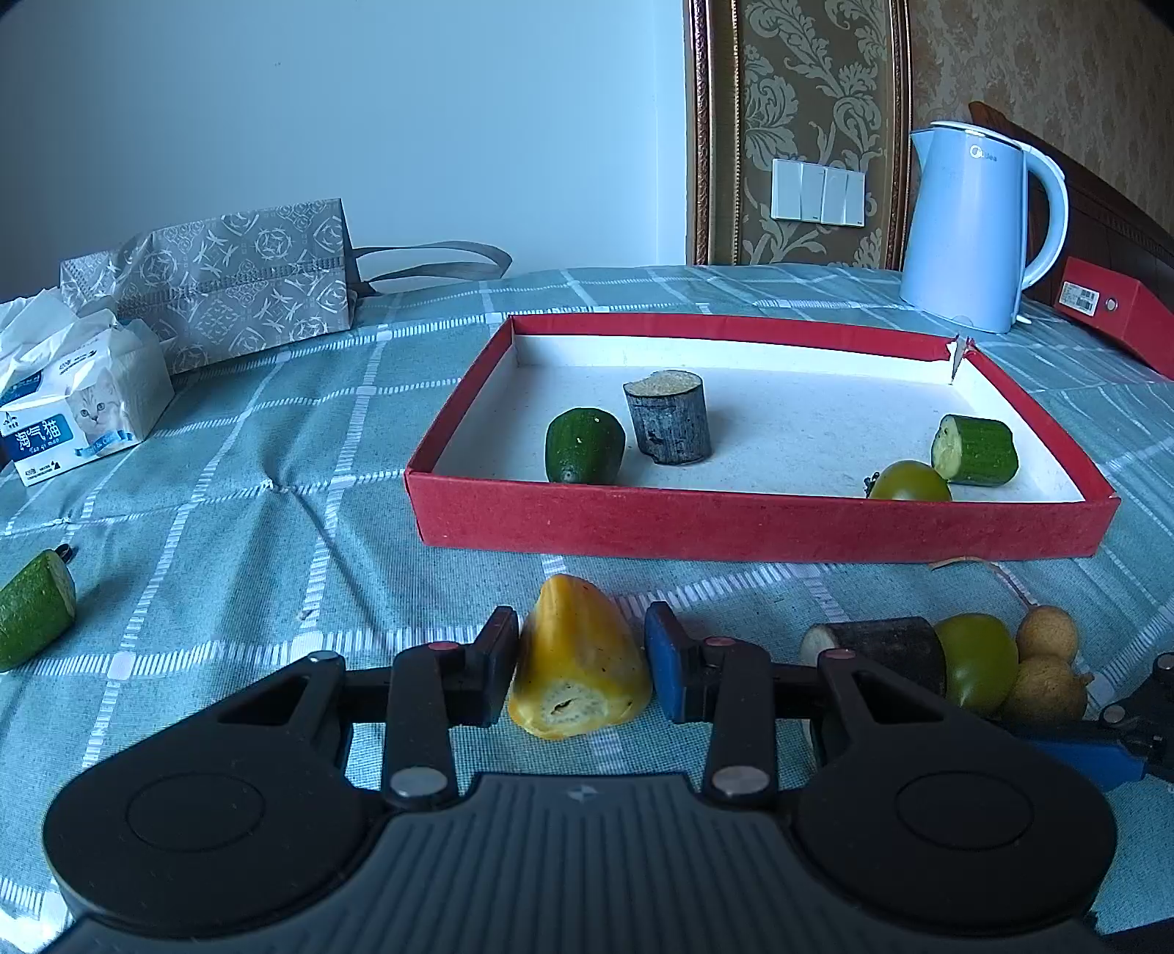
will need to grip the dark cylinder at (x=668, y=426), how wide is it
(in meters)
0.033

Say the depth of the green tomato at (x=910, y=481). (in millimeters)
185

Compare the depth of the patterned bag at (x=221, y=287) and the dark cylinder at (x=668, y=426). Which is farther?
patterned bag

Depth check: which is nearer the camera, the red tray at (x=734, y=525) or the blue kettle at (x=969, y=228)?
red tray

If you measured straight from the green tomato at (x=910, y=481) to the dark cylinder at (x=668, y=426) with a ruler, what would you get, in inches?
4.2

